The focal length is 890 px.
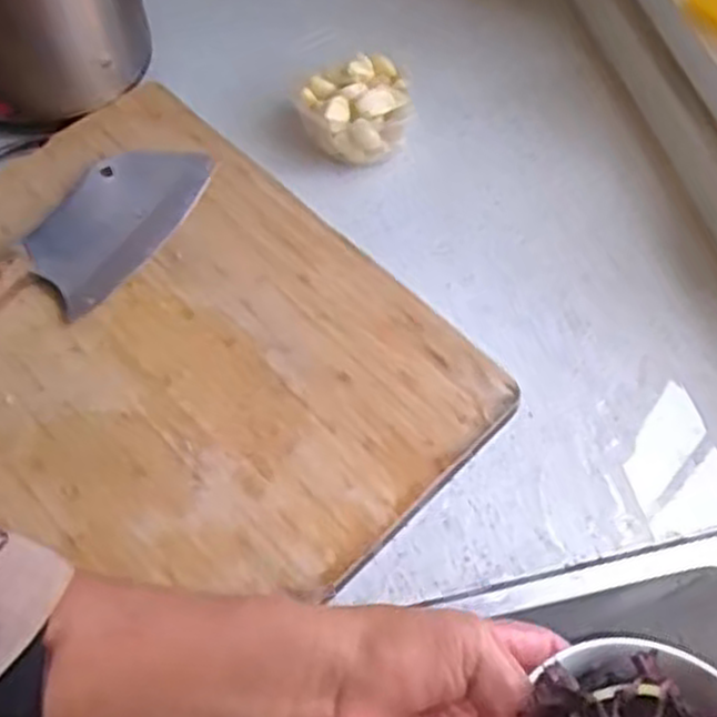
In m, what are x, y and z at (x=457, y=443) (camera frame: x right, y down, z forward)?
(0.059, 0.048, 0.537)

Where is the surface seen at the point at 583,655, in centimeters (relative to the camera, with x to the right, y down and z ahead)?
(9.1, 11.8, 37.3)

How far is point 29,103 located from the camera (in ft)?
2.134

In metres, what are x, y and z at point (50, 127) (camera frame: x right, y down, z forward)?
(-0.240, -0.182, 0.673)

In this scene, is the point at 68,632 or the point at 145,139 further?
the point at 145,139

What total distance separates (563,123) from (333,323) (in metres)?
0.280

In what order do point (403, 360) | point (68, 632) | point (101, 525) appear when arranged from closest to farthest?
1. point (68, 632)
2. point (101, 525)
3. point (403, 360)

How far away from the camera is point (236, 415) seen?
54.1 cm

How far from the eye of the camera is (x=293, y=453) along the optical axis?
0.532 meters

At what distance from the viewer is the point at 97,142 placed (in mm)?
657

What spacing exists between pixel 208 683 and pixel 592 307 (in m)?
0.376

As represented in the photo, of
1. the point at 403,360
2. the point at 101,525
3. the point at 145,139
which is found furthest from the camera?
the point at 145,139

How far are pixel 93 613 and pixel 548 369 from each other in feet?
1.106

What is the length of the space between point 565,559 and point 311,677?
23.1 cm

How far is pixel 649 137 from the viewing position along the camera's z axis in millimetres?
722

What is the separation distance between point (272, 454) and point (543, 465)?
0.166 m

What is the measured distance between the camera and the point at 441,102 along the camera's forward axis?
703 mm

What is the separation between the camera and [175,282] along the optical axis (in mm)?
589

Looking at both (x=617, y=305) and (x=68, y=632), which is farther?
(x=617, y=305)

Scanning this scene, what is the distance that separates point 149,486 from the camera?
525mm

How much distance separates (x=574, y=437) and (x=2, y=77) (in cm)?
47.3

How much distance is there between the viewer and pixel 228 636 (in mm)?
346

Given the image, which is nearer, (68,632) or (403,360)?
(68,632)
